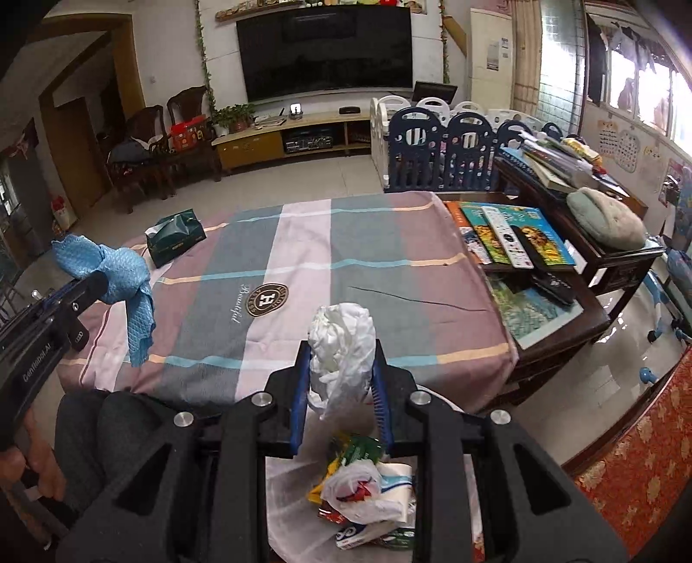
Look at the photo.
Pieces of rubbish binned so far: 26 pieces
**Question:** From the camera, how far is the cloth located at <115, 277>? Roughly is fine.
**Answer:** 14 centimetres

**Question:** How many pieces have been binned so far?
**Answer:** 26 pieces

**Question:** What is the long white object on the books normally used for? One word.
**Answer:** Controlling

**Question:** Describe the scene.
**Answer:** A living room is seen from above a bin, with a black gripper holding a crumpled white item over the rubbish inside. Behind it is a table covered with a striped cloth, with books and remotes on a dark surface to the right. A large television hangs on the far wall above a wooden cabinet.

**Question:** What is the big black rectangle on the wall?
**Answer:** A television

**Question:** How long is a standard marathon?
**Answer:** About 42.2 kilometres

